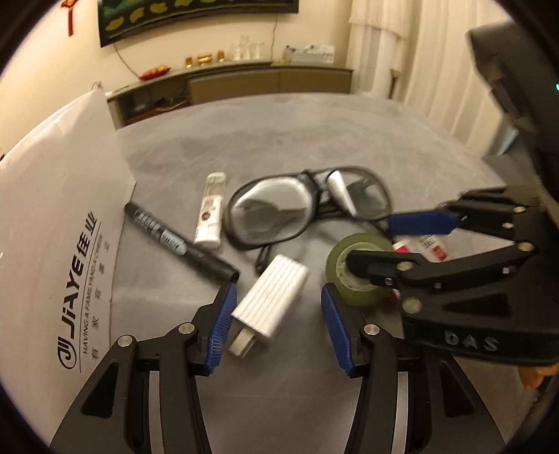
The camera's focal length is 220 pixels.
How far is the white charger @ column 271, row 297 located from pixel column 225, row 91?
Around 1389 mm
depth from camera for the white charger @ column 271, row 297
Around 99 mm
how far away is pixel column 247, row 370 from pixel column 312, row 63
Around 1755 mm
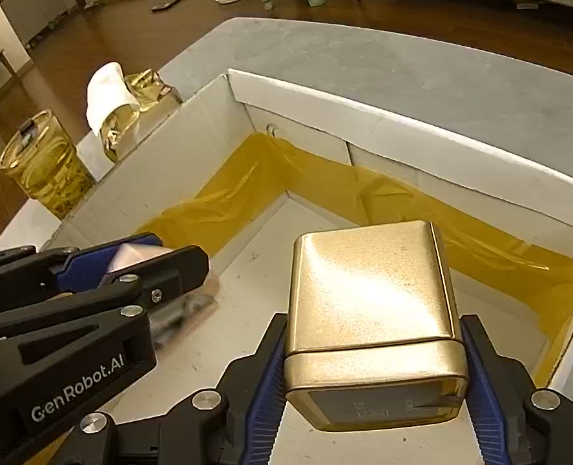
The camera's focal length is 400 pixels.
How far is pixel column 221, row 360 located from the gold tin @ column 372, row 300?
Around 183 mm
depth from camera for pixel column 407, row 316
Around 95 mm
how far away is pixel column 292, row 360 from pixel column 208, row 441
Around 33 mm
